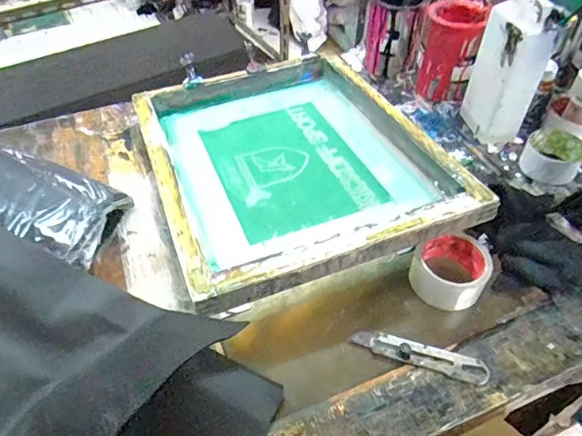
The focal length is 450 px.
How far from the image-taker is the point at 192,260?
516 millimetres

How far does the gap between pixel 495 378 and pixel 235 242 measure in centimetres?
35.0

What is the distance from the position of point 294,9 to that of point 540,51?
7.313 feet

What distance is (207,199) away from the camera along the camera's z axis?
2.144ft

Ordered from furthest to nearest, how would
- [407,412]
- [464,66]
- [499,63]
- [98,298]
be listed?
[464,66] → [499,63] → [98,298] → [407,412]

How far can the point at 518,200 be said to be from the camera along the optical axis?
2.151ft

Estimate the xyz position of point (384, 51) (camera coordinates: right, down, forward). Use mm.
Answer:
(187, -333, 897)

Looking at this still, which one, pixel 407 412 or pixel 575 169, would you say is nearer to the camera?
pixel 407 412

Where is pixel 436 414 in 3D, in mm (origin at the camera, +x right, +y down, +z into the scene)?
(156, 212, 481)

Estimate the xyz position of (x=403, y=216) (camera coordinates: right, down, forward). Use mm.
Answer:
(141, -2, 559)

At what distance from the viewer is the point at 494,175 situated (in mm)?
726

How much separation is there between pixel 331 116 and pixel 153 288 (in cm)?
42.6

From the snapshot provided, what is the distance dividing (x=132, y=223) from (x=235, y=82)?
1.140ft

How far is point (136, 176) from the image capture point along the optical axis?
0.74 m

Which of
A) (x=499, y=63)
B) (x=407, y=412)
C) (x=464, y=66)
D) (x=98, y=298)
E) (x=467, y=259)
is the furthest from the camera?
(x=464, y=66)

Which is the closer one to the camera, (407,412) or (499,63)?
(407,412)

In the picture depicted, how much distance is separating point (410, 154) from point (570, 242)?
0.25 meters

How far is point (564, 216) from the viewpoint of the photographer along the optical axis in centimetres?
65.3

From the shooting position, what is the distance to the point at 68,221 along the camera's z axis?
0.57m

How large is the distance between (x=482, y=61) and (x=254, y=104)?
40.2 cm

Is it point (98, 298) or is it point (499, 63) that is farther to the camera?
point (499, 63)

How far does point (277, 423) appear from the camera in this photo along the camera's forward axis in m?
0.48

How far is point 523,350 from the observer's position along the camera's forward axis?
1.728 feet
